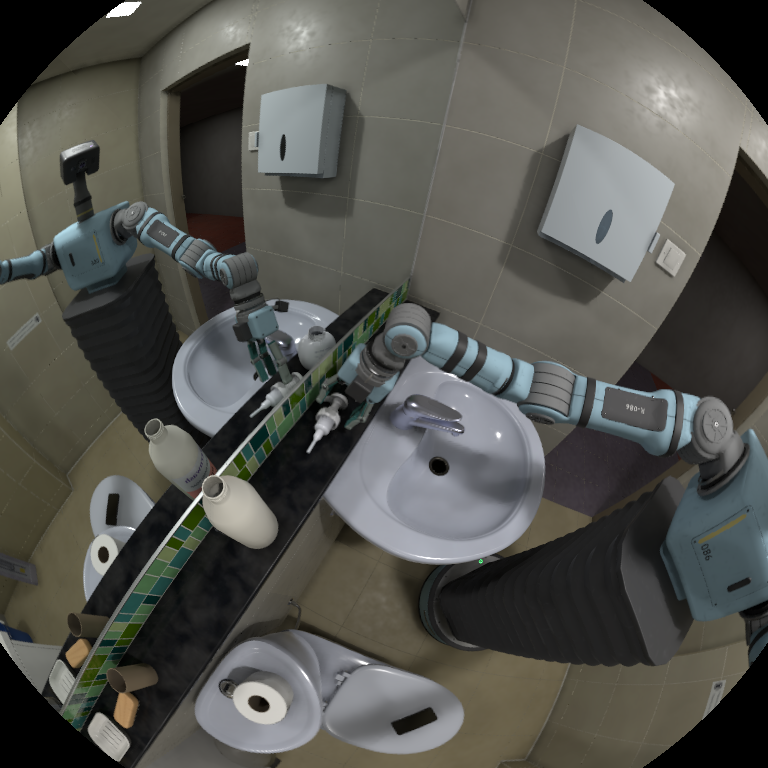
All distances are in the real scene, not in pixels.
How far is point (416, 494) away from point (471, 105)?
1090 millimetres

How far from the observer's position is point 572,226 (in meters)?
0.486

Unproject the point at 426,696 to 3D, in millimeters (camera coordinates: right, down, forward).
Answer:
(143, 1055, 502)

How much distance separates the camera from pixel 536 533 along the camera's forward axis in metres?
1.387

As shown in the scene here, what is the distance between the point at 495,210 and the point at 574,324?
435 mm

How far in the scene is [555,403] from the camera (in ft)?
1.125

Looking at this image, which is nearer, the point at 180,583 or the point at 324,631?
the point at 180,583

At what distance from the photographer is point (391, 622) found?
3.304 feet

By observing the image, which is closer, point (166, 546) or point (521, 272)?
point (166, 546)

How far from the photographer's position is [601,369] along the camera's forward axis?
30.53 inches

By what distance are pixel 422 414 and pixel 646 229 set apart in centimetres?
75.1

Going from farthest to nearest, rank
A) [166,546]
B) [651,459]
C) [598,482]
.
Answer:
1. [651,459]
2. [598,482]
3. [166,546]

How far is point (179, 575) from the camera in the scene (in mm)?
313

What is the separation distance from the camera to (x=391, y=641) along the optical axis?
93.6 cm

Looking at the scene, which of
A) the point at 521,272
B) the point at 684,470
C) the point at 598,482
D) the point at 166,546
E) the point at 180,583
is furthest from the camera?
the point at 598,482

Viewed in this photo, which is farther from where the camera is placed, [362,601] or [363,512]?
[362,601]

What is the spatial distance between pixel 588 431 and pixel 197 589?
275.3cm

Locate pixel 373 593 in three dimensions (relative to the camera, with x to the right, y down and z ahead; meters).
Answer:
(-0.052, 1.032, 1.105)

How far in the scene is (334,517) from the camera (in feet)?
3.112

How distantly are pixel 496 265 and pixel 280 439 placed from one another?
0.765 m

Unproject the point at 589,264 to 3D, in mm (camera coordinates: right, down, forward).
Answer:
(597, -347, 604)

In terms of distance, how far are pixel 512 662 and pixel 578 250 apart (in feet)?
6.082

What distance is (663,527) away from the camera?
0.288m
